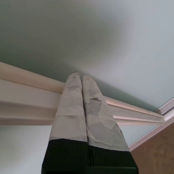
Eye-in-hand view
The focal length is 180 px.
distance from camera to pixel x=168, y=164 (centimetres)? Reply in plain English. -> Measured from the camera, pixel x=168, y=164 is 64.5 centimetres away.
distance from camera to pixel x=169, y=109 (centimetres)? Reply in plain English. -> Measured from the camera, pixel x=169, y=109 is 61.9 centimetres away.
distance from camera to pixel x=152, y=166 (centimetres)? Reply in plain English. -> Measured from the camera, pixel x=152, y=166 is 66.5 centimetres away.
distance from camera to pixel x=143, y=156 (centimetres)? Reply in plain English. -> Measured from the camera, pixel x=143, y=156 is 68.3 centimetres away.
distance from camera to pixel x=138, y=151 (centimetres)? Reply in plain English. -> Measured from the camera, pixel x=138, y=151 is 69.3 centimetres away.
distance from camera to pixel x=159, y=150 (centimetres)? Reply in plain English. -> Measured from the camera, pixel x=159, y=150 is 66.5 centimetres away.
